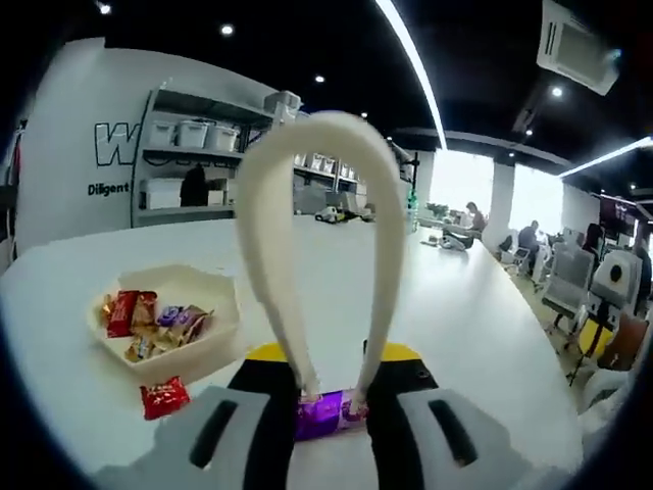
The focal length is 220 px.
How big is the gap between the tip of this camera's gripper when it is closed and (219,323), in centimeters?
14.9

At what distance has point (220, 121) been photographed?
6.888 feet

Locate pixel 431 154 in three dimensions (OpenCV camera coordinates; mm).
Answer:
(2547, -2298, 4744)

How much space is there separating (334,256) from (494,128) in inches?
192.06

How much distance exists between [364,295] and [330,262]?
0.163 metres

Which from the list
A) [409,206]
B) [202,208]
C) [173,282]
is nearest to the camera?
[173,282]

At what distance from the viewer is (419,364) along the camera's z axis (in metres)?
0.071

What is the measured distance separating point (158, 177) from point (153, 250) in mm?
2020

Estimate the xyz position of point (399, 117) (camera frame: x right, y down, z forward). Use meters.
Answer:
(1.510, -2.810, 4.017)

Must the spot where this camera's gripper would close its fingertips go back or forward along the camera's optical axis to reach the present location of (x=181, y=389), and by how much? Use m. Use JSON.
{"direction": "back", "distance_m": 0.022}

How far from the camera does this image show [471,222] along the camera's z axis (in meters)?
3.207

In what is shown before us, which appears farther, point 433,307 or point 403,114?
point 403,114

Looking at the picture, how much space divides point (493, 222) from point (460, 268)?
16.538 ft

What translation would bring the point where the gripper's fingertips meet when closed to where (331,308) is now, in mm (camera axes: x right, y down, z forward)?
(2, 38, 164)

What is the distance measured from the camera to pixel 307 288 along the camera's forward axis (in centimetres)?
34.2

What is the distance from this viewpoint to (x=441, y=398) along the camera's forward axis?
0.155 feet

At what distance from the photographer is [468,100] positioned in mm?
2474

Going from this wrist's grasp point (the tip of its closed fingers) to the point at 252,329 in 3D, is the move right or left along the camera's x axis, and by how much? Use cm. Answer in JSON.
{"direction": "left", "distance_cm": 8.6}

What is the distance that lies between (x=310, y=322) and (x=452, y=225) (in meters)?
3.010

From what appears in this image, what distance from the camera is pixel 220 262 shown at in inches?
15.67

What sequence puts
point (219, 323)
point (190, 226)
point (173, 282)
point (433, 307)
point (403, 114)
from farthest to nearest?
point (403, 114), point (190, 226), point (433, 307), point (173, 282), point (219, 323)

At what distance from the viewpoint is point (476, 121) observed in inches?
122.56

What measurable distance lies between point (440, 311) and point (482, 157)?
558.8 centimetres

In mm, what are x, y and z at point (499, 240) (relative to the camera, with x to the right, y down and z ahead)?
(4040, -103, 4024)

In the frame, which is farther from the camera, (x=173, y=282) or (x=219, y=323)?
(x=173, y=282)

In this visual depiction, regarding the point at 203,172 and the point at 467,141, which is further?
the point at 467,141

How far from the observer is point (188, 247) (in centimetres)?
45.7
